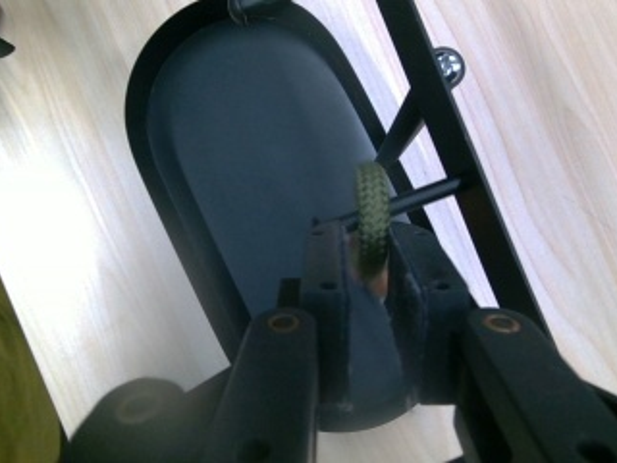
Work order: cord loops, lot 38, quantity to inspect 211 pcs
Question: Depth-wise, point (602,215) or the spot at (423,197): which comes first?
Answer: The spot at (423,197).

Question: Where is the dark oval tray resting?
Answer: On a light, wood-grain surface

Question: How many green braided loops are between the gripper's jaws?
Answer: There is one green braided loop.

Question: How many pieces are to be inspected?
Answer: 211 pcs

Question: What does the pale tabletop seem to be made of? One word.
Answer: Wood

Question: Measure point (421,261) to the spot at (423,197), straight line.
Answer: About 0.017 m.

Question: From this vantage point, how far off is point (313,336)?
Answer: About 0.066 m.

